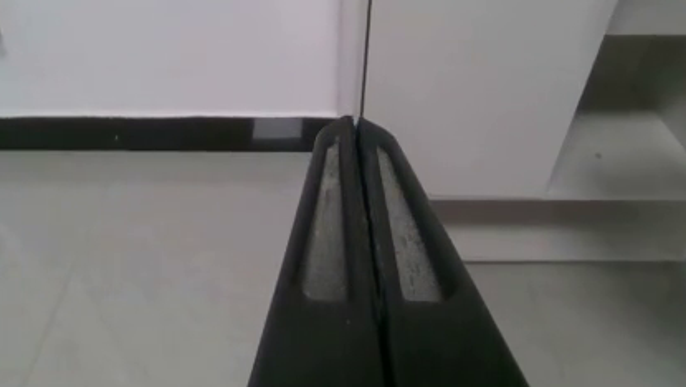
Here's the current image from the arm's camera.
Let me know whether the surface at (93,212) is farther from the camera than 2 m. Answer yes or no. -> No
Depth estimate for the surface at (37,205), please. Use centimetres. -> Roughly 90.7 cm from the viewpoint.
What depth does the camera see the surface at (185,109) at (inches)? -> The camera is 38.2 in from the surface at (185,109).
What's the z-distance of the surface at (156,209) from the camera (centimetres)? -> Somewhere near 91.8 cm.
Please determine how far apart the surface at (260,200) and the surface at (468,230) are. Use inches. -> About 14.0 in, straight-line.
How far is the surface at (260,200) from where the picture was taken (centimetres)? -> I'd estimate 94.7 cm.
